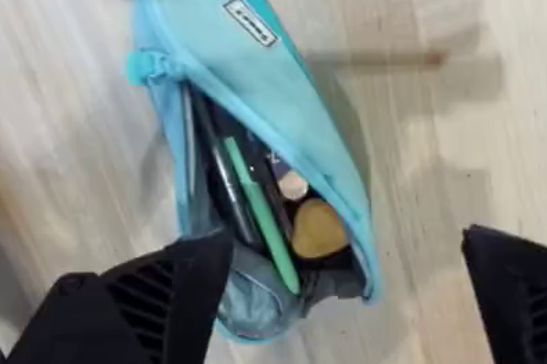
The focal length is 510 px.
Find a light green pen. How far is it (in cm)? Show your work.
Location: (261, 213)
Edge pixels: (231, 137), (297, 294)
Apparent size = √((297 - 231)² + (294 - 137)²) = 170 px
Physical size ≈ 11.1 cm
Depth = focal length × physical size / apparent size = 510 × 11.1 / 170 = 33.3 cm
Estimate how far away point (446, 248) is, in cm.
37.6
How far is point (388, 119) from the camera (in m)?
0.344
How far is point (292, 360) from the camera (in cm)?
40.1
